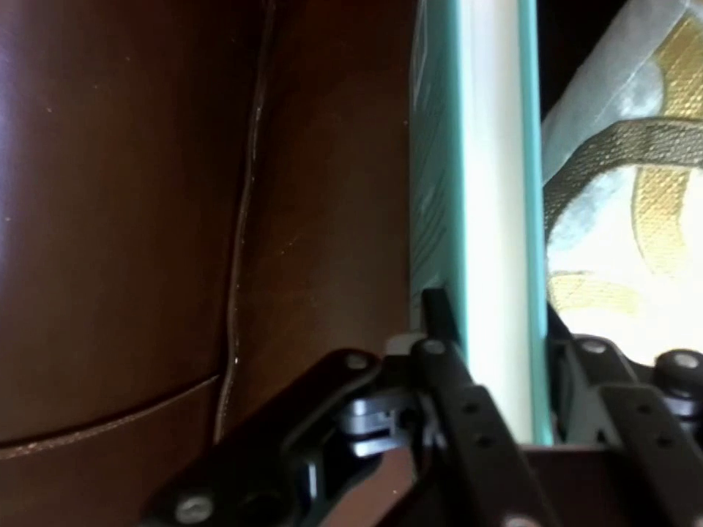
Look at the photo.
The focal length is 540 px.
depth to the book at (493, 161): 144 mm
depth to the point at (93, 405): 204 mm
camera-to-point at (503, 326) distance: 138 mm
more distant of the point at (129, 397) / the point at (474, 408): the point at (129, 397)
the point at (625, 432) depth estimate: 89 mm
